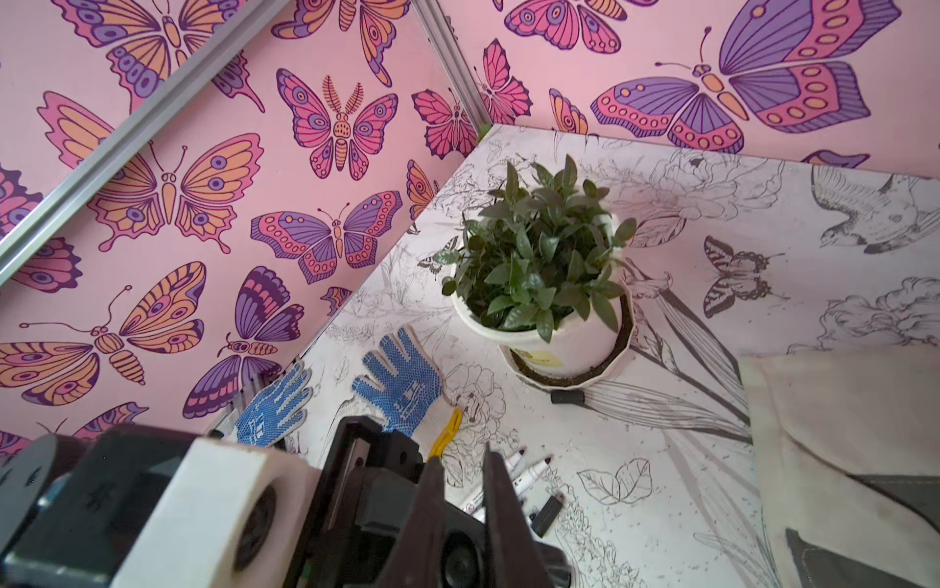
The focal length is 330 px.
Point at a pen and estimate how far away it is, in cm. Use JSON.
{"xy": [533, 472], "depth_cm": 33.9}
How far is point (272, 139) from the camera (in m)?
0.564
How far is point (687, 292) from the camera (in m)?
0.362
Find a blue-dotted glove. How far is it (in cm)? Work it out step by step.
Location: (403, 390)
Opposite edges: (375, 404), (429, 359)
Span in the image = √((429 - 375)² + (404 - 359)²) = 70 px
Actual span ≈ 10.4 cm
Depth = focal length · actual span / span in the image = 330 · 10.4 / 70 = 49.0 cm
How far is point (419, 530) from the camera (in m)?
0.067
